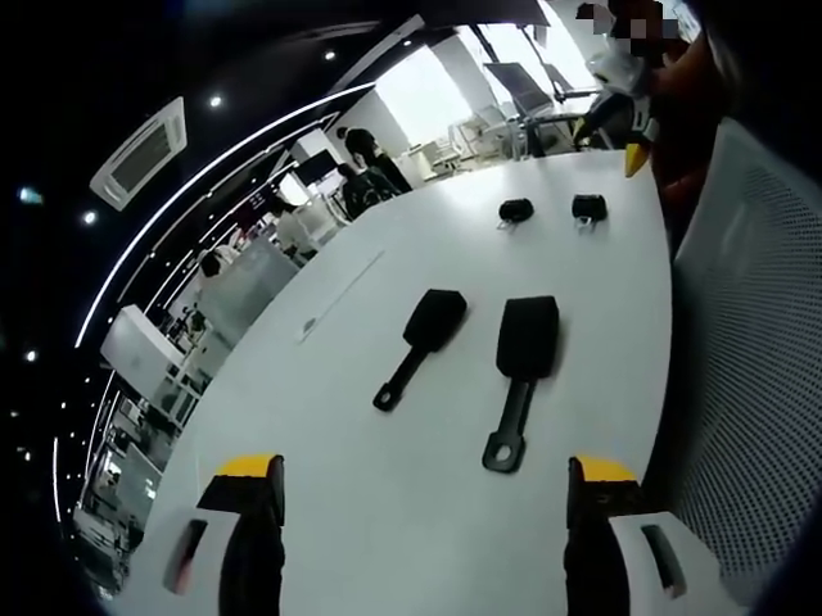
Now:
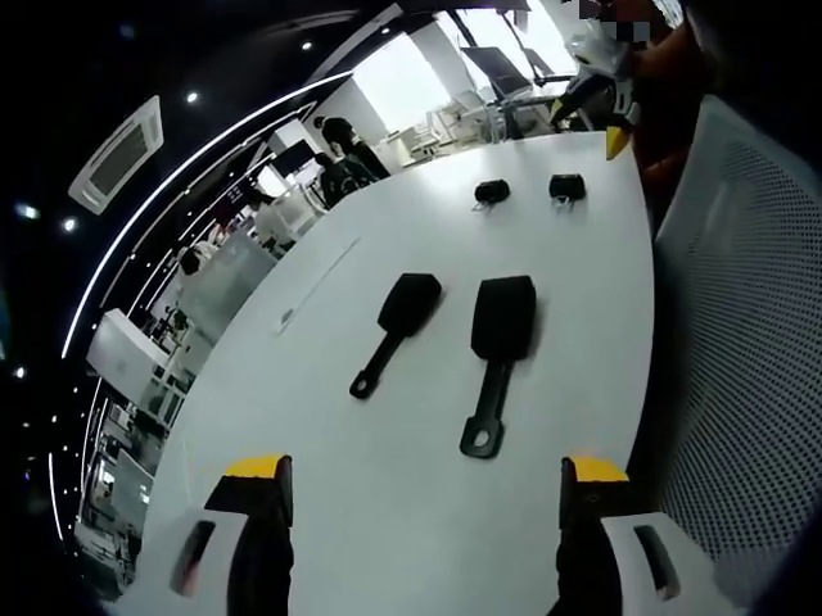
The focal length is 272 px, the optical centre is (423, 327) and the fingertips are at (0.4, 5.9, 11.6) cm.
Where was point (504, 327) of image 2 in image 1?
[528, 347]
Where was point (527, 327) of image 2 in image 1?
[550, 347]
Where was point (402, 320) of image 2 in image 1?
[427, 335]
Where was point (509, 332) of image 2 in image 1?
[533, 351]
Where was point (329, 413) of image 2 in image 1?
[350, 424]
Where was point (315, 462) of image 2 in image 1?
[331, 471]
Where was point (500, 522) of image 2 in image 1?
[517, 534]
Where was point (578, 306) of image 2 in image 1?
[599, 326]
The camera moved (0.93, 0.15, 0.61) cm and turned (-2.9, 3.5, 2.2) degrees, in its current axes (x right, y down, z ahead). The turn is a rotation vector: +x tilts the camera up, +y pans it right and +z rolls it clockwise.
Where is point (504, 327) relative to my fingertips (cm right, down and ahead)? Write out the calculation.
Same point in image 1: (528, 347)
Lens distortion: small
Corrected for the turn = (528, 347) rotated by (2.9, -3.5, -2.2) degrees = (510, 329)
Disparity in x = 510 − 504 = 6 px, too small to triangulate
Depth by eye ≈ 21.1 cm
Right of the camera ≈ 6.5 cm
Down from the camera ≈ 0.0 cm
Offset = (right, down, depth) − fingertips = (6.5, 0.0, 21.1) − (0.4, 5.9, 11.6) = (6.1, -5.9, 9.5) cm
Between the fingers? no
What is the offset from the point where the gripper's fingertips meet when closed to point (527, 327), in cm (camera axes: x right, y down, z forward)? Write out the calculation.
Same point in image 1: (550, 347)
Lens distortion: small
Corrected for the turn = (550, 347) rotated by (2.9, -3.5, -2.2) degrees = (530, 328)
Disparity in x = 530 − 527 = 3 px, too small to triangulate
Depth by eye ≈ 21.0 cm
Right of the camera ≈ 8.4 cm
Down from the camera ≈ 0.0 cm
Offset = (right, down, depth) − fingertips = (8.4, 0.0, 21.0) − (0.4, 5.9, 11.6) = (8.0, -5.9, 9.4) cm
Between the fingers? no
